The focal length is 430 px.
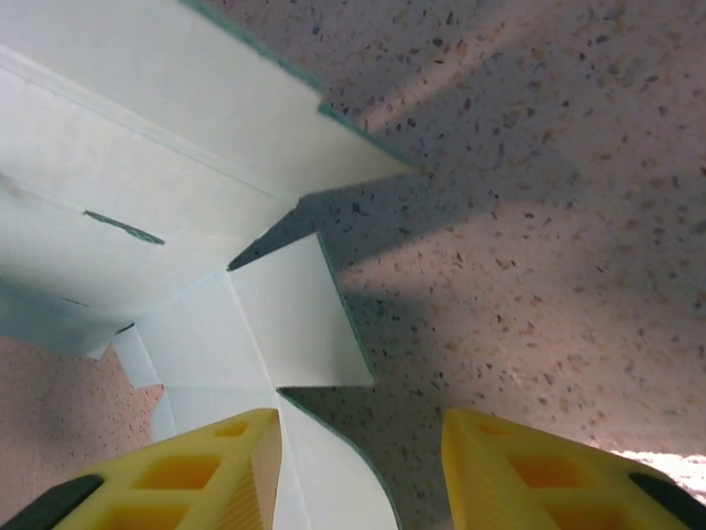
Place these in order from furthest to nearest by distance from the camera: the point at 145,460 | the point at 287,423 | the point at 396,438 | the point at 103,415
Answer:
the point at 103,415
the point at 396,438
the point at 287,423
the point at 145,460

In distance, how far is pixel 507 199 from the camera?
12.5cm

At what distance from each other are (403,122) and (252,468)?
112 mm

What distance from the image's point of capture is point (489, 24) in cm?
12.2

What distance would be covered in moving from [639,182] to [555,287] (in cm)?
3.3

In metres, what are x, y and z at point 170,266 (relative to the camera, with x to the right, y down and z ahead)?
(-0.060, -0.001, 0.139)

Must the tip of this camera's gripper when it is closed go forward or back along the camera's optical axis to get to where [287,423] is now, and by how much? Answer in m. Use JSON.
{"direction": "forward", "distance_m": 0.044}

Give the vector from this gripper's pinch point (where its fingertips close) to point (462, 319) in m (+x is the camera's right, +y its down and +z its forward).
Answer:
(0.033, -0.019, 0.044)

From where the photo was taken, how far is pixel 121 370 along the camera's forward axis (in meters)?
0.28

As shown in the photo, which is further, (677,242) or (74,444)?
(74,444)

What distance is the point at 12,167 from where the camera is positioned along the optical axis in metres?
0.09

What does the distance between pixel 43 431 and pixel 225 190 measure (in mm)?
410

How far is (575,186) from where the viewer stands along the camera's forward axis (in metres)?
0.11

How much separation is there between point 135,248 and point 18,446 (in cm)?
44.2

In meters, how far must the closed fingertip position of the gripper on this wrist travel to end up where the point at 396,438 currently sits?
0.07

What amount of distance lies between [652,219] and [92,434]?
1.208 ft

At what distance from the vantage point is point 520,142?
121 mm

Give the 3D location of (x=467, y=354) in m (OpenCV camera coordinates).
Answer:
(0.036, 0.027, 0.137)

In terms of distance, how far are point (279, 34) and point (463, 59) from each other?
80mm

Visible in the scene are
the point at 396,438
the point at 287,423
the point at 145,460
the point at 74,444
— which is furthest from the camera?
the point at 74,444

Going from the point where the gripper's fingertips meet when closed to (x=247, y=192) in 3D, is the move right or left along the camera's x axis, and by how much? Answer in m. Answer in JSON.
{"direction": "left", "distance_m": 0.025}

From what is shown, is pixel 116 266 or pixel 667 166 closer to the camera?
pixel 667 166

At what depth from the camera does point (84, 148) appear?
0.269 ft

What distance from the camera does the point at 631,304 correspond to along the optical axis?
110 mm

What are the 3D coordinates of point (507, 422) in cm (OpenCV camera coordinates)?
(2.9, 2.9, 8.1)

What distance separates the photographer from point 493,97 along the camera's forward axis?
4.87 inches

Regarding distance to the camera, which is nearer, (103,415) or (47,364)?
(103,415)
